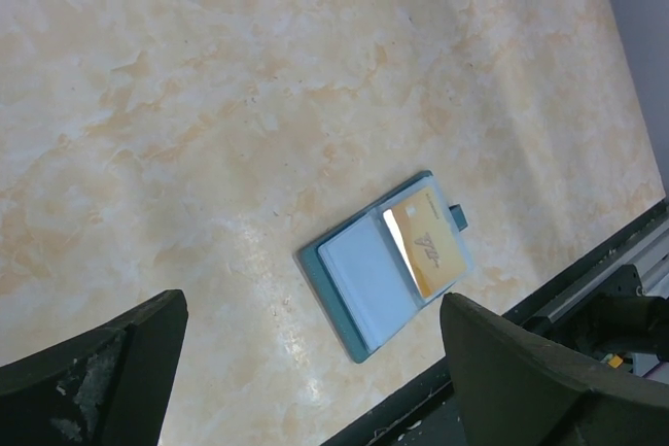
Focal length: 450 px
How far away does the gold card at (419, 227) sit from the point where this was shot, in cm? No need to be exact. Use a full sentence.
From the lens, the gold card at (419, 227) is about 39 cm away.
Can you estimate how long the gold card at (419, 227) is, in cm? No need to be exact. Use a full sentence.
Measured along its longest side, the gold card at (419, 227) is about 8 cm.
